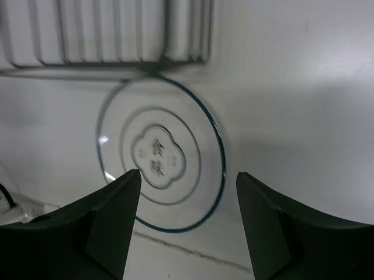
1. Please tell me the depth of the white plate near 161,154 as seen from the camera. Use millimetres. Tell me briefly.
The white plate near 161,154 sits 264 mm from the camera.
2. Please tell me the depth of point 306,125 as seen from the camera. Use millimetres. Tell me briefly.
Point 306,125 sits 182 mm from the camera.
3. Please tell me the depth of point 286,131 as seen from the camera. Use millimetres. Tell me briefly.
Point 286,131 sits 191 mm from the camera.
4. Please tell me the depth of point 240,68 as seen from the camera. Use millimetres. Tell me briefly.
Point 240,68 sits 200 mm from the camera.
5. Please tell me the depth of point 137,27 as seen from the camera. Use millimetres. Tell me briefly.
Point 137,27 sits 247 mm from the camera.
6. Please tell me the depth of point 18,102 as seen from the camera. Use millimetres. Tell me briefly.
Point 18,102 sits 411 mm from the camera.
